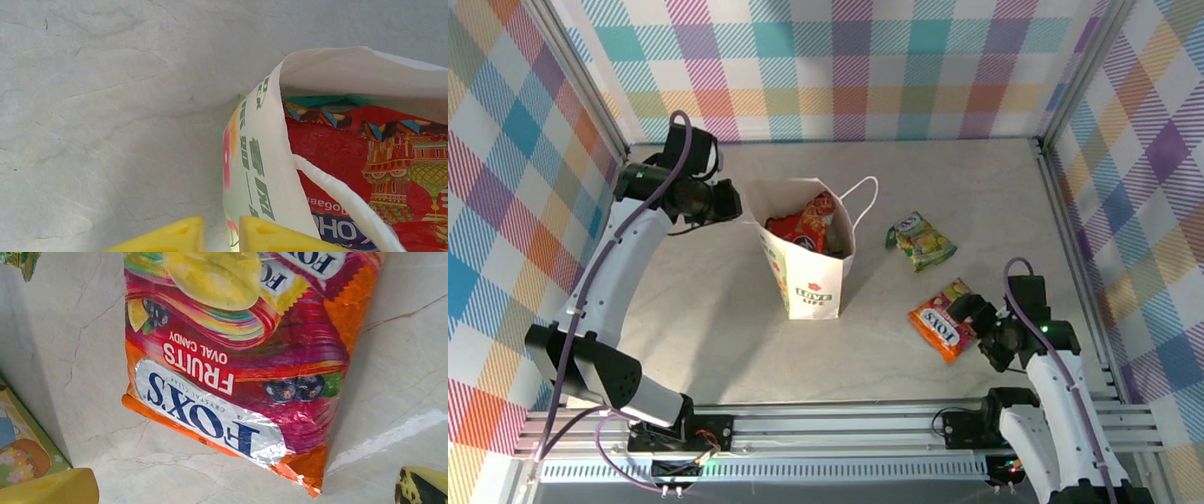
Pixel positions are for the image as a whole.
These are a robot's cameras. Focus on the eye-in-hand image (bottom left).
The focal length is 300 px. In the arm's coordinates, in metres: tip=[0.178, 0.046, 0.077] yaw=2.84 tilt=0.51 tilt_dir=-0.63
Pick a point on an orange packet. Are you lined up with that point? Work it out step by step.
Orange packet: pixel (244, 323)
Where the gripper would land: (290, 427)
Gap right in the picture ~ -0.017 m
Gap up in the picture ~ 0.044 m
Picture right, in the arm's axes = (cos(yaw), sin(yaw)) = (cos(2.84), sin(2.84)) = (-0.955, 0.297)
Picture up, in the arm's axes = (-sin(yaw), cos(yaw)) = (-0.297, -0.955)
Move = gap right * picture right + gap up * picture up = -0.017 * (-0.955, 0.297) + 0.044 * (-0.297, -0.955) = (0.003, -0.047) m
Target = tip + move = (0.178, 0.046) + (0.003, -0.047) = (0.181, -0.001) m
Distance to move = sqrt(0.003**2 + (-0.047)**2) = 0.047 m
Lined up (within 0.02 m)? 0.047 >= 0.02, so no
